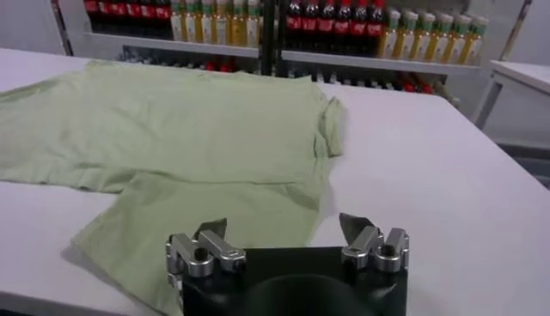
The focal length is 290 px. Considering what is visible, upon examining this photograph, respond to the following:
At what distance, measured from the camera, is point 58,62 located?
2.205 ft

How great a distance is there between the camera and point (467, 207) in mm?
314

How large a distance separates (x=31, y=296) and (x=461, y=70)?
4.968ft

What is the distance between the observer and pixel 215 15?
1308 mm

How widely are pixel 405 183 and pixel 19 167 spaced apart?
447 mm

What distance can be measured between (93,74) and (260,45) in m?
0.801

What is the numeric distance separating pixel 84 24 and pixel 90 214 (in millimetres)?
1552

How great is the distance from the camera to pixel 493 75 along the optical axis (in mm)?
1098

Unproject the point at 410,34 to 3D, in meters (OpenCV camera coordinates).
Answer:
(0.575, -0.551, 1.229)

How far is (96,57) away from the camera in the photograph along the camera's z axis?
150.7 cm

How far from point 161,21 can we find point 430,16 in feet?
3.971

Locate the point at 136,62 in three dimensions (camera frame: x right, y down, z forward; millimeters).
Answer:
(-746, -522, 1488)

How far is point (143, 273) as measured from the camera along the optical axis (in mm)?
216

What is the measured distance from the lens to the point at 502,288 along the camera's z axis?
0.229 m

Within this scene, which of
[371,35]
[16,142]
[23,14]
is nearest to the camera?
[16,142]

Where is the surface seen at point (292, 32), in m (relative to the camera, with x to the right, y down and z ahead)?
(0.066, -0.585, 1.285)

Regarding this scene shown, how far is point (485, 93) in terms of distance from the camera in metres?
1.137

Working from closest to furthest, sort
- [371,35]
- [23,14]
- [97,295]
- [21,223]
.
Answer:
[97,295] → [21,223] → [371,35] → [23,14]

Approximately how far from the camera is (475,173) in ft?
1.233

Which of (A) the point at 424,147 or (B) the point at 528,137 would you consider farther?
(B) the point at 528,137

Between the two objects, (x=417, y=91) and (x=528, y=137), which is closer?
(x=417, y=91)

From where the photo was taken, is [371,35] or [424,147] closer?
[424,147]

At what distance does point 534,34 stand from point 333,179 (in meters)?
2.131
